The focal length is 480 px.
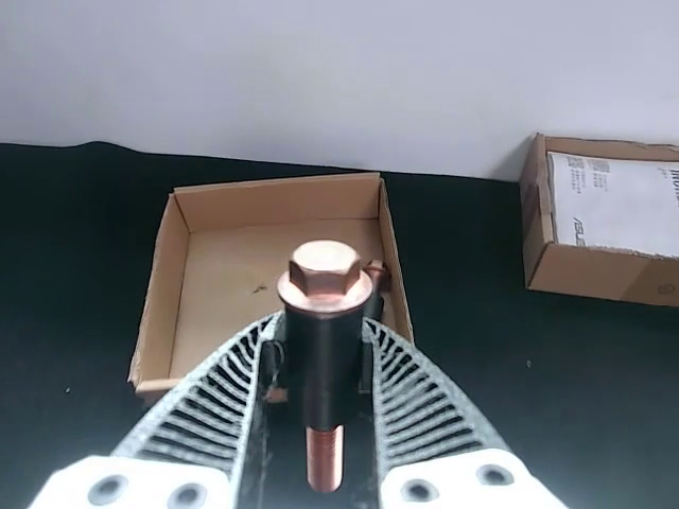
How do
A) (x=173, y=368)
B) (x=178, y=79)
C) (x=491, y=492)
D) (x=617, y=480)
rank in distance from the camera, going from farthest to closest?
(x=178, y=79), (x=173, y=368), (x=617, y=480), (x=491, y=492)

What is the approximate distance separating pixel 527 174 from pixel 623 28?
0.390 feet

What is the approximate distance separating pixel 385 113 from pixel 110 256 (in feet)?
0.835

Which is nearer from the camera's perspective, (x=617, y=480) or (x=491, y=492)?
(x=491, y=492)

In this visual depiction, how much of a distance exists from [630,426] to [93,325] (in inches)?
14.14

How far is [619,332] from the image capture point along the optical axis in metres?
0.319

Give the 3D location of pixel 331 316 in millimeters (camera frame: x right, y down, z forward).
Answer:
(-1, 16, 112)

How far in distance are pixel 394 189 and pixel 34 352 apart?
30.4cm

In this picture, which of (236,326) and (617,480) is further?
(236,326)

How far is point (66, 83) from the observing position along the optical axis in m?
0.428

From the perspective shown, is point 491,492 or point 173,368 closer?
point 491,492

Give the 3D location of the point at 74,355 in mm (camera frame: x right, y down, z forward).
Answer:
(-183, 75, 339)

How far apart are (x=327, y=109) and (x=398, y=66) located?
0.231 ft

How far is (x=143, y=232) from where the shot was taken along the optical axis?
41.3 cm

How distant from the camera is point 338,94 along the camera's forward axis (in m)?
0.390

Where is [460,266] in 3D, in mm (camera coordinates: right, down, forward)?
(94, 14, 364)

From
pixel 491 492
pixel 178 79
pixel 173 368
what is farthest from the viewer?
pixel 178 79

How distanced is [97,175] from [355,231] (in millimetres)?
264

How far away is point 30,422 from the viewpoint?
0.310m

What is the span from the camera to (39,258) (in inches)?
15.83

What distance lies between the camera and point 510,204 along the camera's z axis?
0.402 meters

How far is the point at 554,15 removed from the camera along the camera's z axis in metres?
0.317

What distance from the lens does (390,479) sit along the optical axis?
76 mm
